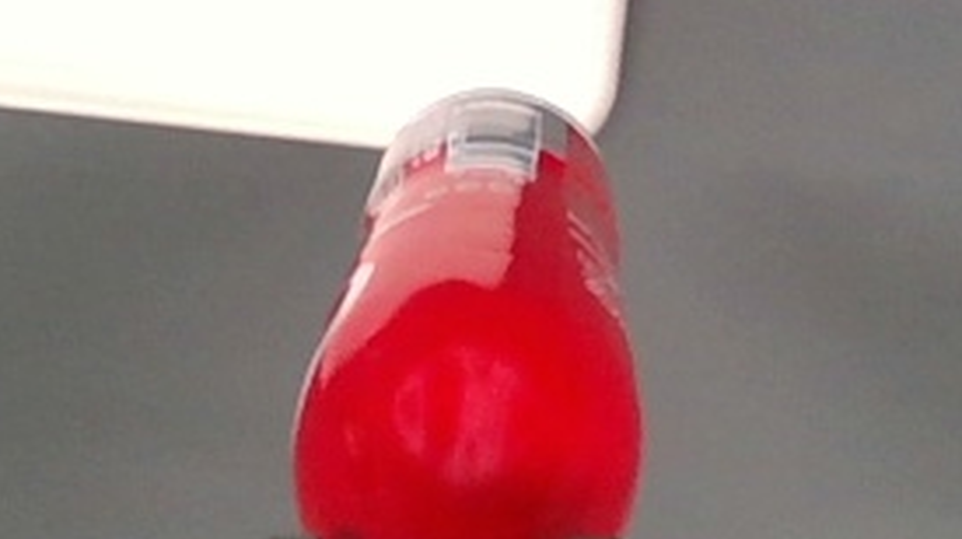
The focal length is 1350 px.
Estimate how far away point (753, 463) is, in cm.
54.2
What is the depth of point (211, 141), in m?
0.515
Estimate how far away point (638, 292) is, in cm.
52.4
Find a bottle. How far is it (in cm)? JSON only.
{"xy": [467, 446], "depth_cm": 17.3}
